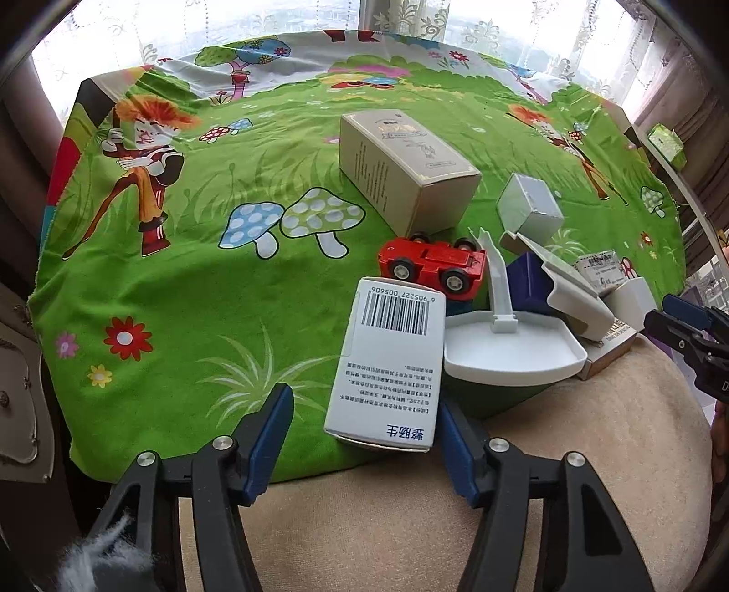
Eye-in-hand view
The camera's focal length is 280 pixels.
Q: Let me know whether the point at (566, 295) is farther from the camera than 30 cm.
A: No
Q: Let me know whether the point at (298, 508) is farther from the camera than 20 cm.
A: No
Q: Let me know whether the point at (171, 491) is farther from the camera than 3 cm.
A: Yes
